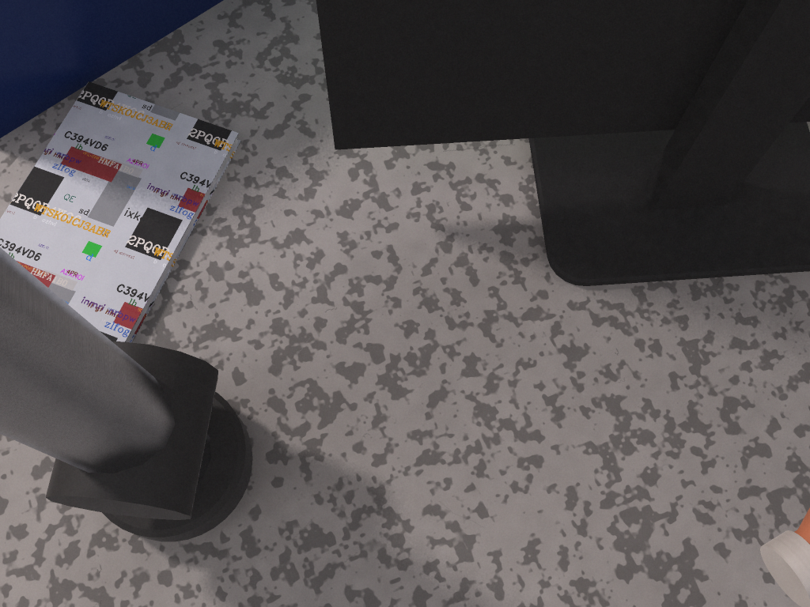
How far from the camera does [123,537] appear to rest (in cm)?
53.1

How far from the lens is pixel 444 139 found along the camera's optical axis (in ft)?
1.804

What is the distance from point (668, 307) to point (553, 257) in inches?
3.59

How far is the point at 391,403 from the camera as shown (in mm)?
566

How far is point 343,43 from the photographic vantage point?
45.3 centimetres

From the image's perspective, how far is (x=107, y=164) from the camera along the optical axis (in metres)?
0.621

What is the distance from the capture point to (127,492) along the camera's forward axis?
1.362ft

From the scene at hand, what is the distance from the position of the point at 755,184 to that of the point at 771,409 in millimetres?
174

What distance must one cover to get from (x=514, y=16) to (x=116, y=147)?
0.337m

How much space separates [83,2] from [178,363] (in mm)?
317

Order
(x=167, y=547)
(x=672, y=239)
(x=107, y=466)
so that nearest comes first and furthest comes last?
(x=107, y=466) → (x=167, y=547) → (x=672, y=239)

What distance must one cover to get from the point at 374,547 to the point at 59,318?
286 mm

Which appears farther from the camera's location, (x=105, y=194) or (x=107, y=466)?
(x=105, y=194)

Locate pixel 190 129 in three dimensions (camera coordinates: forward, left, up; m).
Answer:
(0.633, 0.166, 0.135)

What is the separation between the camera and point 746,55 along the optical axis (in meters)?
0.448

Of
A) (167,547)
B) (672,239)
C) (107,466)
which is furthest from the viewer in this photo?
(672,239)

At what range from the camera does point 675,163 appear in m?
0.560

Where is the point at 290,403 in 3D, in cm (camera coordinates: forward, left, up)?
(56.5, 7.9, -6.9)

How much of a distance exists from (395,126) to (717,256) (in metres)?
0.258

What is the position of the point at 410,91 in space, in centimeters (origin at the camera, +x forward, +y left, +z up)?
(49.7, -0.4, 12.9)

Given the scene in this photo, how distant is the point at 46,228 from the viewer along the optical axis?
0.600 meters

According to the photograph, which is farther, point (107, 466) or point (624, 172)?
point (624, 172)
